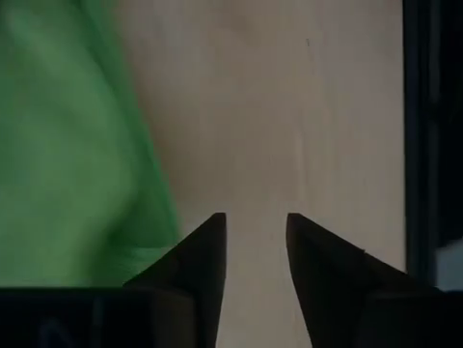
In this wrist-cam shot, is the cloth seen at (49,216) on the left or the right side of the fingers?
Left.
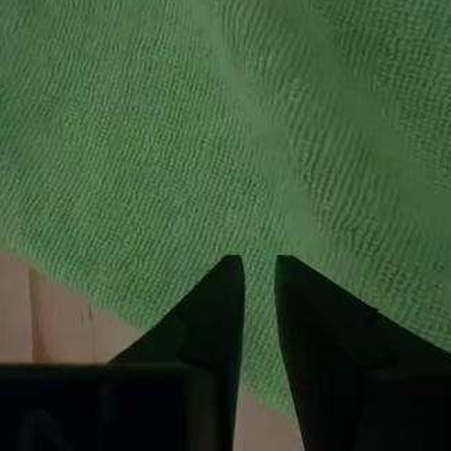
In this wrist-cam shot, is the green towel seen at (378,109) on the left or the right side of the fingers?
Right.
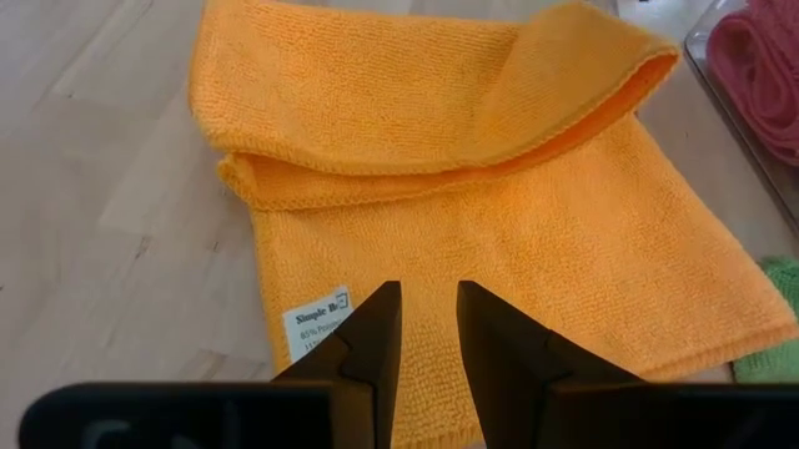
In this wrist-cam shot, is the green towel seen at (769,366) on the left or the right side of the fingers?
Right.
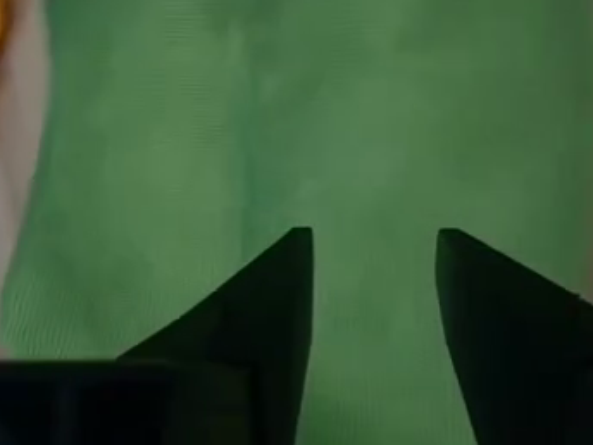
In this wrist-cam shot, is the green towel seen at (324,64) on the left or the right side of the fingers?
Left.
